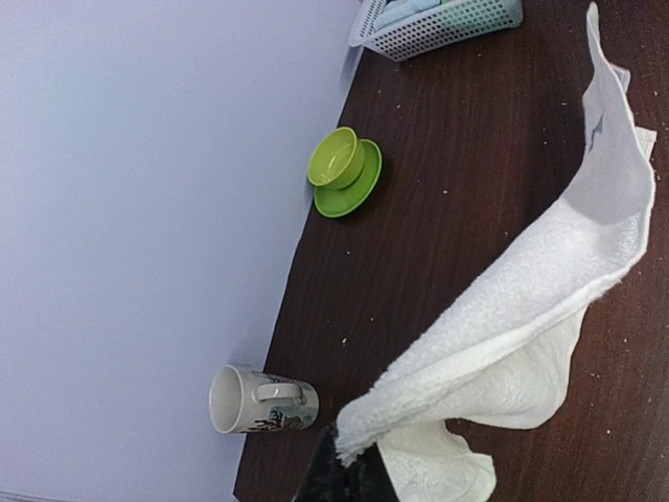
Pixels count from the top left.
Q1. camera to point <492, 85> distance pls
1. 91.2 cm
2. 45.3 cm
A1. 2

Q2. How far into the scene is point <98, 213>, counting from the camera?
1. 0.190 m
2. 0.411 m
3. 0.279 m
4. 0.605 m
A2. 2

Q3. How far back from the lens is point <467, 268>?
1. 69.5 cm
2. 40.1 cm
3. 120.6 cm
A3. 2

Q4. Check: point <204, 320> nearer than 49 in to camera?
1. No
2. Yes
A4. 2

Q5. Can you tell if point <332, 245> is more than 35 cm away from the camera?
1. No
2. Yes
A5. 2

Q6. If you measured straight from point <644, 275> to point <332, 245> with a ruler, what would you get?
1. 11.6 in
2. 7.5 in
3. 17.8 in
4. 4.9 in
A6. 3

